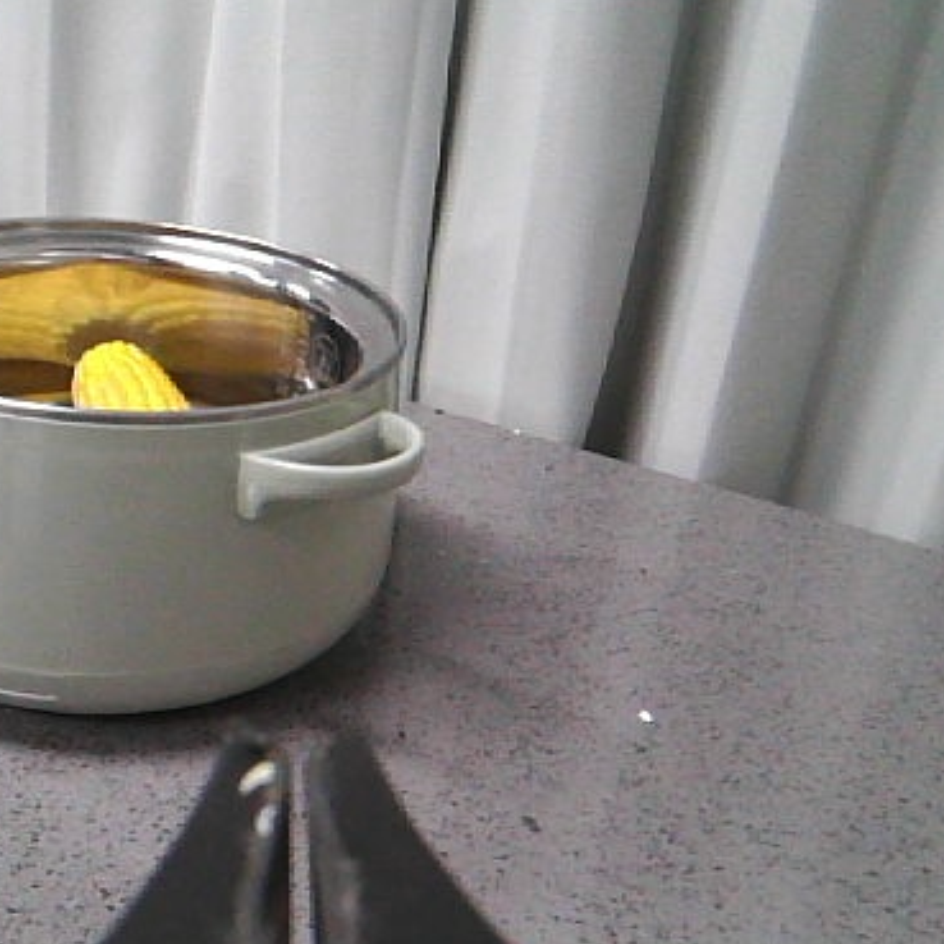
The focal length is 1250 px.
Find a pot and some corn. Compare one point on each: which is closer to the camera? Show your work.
Pot: at (37, 553), depth ≈ 42.1 cm
Corn: at (116, 374), depth ≈ 53.0 cm
Depths: 42.1 < 53.0
Closer to the camera: pot
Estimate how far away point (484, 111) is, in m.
0.73
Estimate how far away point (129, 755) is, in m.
0.46
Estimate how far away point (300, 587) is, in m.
0.46
